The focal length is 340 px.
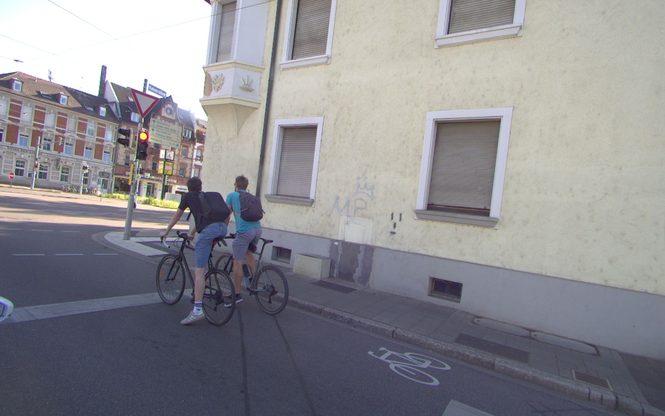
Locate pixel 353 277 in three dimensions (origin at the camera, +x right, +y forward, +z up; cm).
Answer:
(42, 740, -125)

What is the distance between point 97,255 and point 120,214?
13.7m

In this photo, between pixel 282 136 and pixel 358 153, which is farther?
pixel 282 136

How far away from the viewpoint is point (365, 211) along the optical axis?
7.44 m

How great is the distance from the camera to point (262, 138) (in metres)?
9.08

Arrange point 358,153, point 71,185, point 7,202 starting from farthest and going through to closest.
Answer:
point 71,185 → point 7,202 → point 358,153

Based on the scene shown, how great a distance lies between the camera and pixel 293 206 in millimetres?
8447

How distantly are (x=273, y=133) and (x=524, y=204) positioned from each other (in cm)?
604

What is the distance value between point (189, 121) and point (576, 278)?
73.1m

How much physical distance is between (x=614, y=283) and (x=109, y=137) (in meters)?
64.3

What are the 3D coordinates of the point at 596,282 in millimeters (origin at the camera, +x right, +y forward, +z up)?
(4078, 5300, -965)

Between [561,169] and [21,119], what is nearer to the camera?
[561,169]

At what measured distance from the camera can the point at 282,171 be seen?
892 cm

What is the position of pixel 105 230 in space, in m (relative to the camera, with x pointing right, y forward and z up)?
(-8.02, 12.01, -0.44)

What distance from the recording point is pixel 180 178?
212 ft

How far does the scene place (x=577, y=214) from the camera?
550 centimetres

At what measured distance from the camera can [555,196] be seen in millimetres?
5657

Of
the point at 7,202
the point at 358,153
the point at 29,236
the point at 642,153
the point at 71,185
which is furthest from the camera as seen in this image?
the point at 71,185

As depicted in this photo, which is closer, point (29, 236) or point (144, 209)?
point (29, 236)

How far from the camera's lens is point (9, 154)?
144 ft

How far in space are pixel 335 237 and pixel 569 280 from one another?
4440 millimetres

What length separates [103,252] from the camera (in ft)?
26.5

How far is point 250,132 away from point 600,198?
7.83 meters
